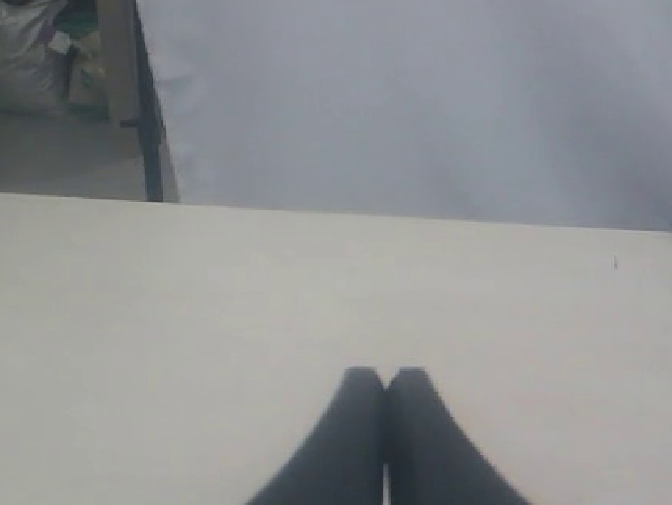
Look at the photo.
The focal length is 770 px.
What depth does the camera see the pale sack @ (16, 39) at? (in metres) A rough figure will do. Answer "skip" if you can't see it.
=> 2.99
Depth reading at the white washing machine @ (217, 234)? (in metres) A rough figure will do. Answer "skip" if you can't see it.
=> skip
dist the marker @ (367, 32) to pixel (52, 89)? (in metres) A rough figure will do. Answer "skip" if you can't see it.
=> skip
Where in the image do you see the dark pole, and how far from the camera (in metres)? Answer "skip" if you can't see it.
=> (142, 78), 0.79 meters
